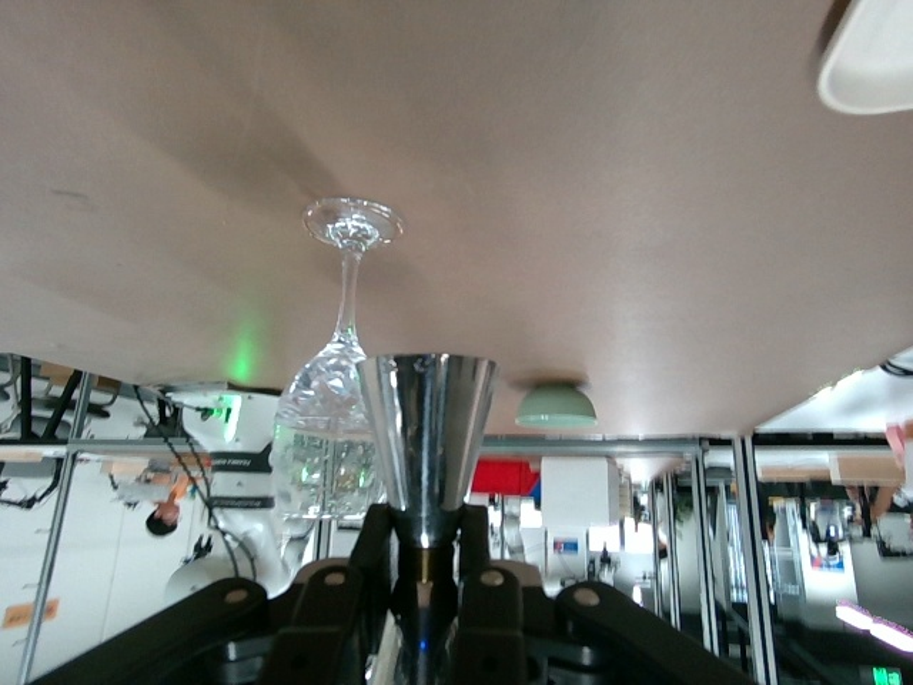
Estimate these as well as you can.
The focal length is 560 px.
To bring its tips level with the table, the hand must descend 200 millimetres.
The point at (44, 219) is 0 millimetres above the table.
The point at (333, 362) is 102 millimetres above the table.
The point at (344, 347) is 91 millimetres above the table.
